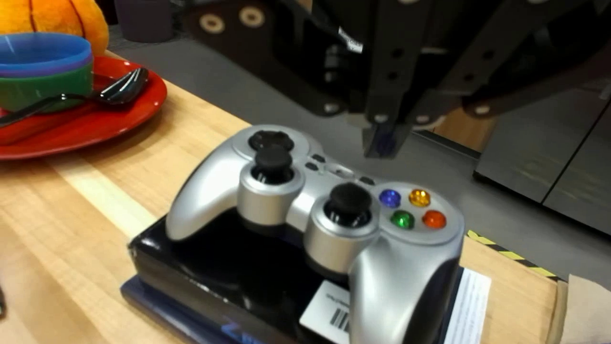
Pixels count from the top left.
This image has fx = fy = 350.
Estimate how far from the lens the spot at pixel (2, 75) is. I need it in cm. Answer in JSON. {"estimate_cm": 26.9}
